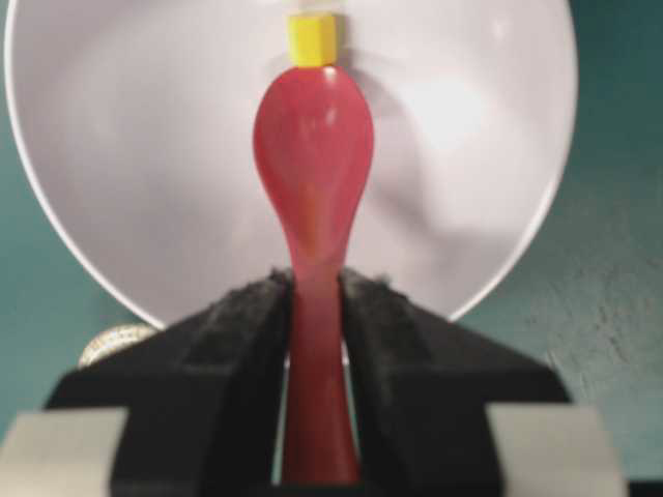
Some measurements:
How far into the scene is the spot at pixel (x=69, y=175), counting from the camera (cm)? 20.2 centimetres from the camera.
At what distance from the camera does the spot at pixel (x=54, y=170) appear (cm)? Around 19.8 centimetres.
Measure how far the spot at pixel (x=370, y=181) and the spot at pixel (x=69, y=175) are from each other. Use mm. Close to 104 millimetres.
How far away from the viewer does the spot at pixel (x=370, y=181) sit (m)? The spot at pixel (x=370, y=181) sits about 0.248 metres away.
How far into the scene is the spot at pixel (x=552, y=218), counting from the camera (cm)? The depth is 25.4 centimetres.
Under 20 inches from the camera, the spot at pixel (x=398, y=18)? yes
